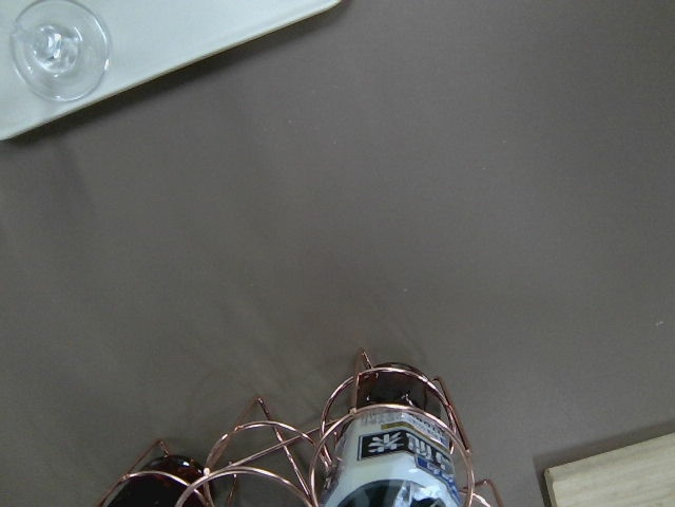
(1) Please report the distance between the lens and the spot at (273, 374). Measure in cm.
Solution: 37.6 cm
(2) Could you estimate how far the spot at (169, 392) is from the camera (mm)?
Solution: 379 mm
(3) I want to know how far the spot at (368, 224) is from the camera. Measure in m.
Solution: 0.359 m
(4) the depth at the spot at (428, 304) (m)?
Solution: 0.367 m
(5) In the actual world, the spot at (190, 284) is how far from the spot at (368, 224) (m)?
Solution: 0.141 m
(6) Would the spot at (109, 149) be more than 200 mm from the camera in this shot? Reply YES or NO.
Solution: YES
